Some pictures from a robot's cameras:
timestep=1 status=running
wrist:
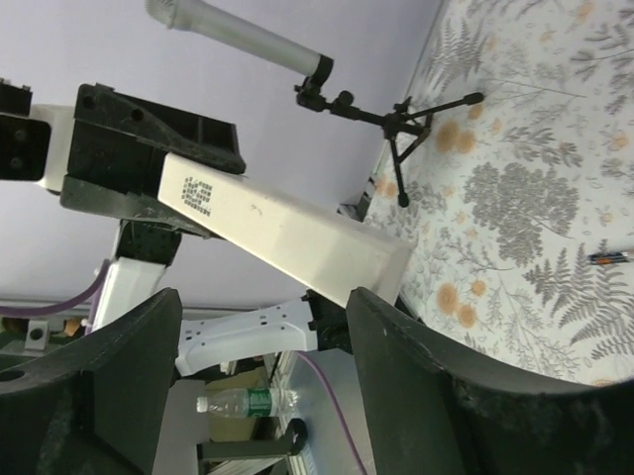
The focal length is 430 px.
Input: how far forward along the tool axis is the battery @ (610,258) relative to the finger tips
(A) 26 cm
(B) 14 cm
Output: (B) 14 cm
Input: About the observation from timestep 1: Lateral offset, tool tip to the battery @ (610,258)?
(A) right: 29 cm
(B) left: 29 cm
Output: (A) right: 29 cm
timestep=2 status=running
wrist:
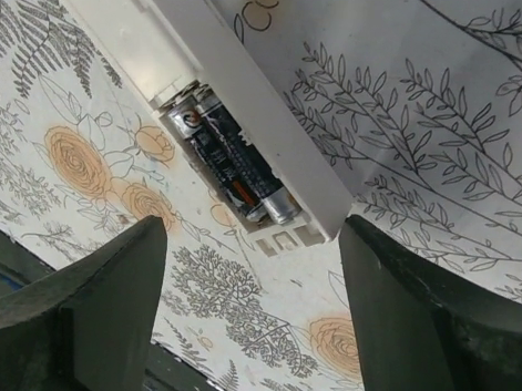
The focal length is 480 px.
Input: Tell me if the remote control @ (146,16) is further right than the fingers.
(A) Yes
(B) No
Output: (B) No
